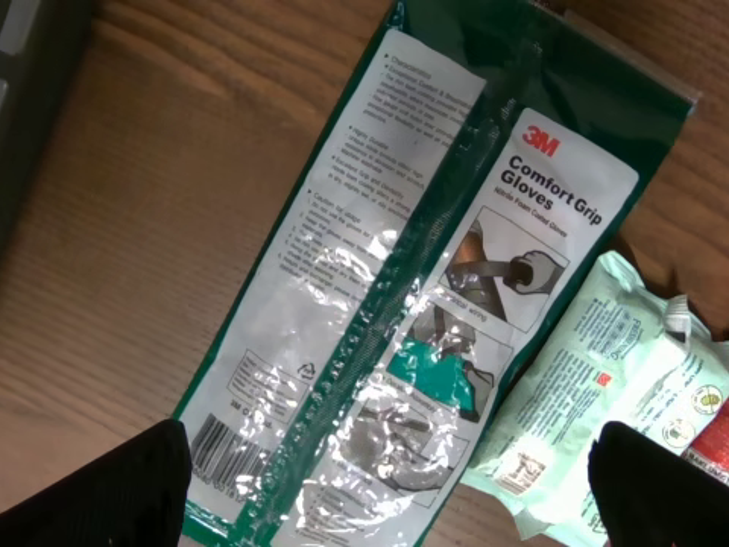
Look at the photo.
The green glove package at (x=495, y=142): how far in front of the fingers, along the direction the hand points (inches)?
approximately 5.7 in

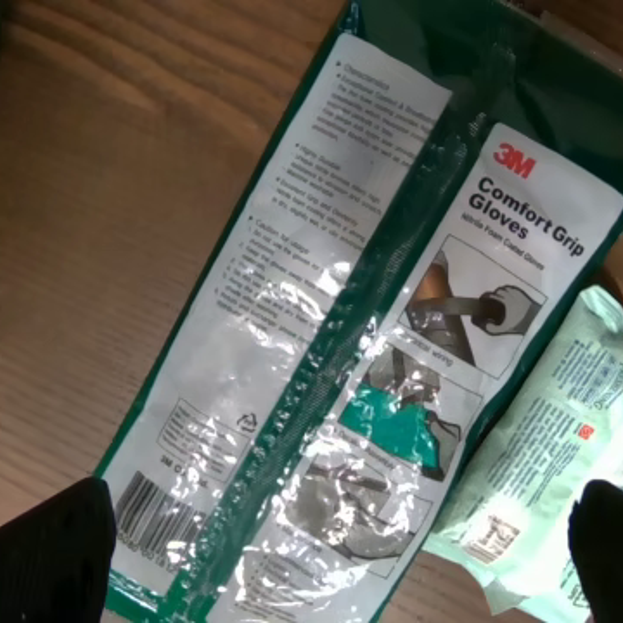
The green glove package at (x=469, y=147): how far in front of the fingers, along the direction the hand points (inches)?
approximately 5.8 in

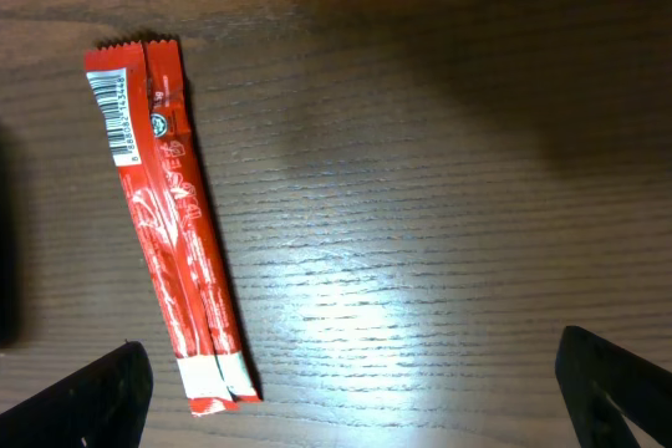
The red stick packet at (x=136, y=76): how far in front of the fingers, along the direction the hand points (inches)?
approximately 2.8 in

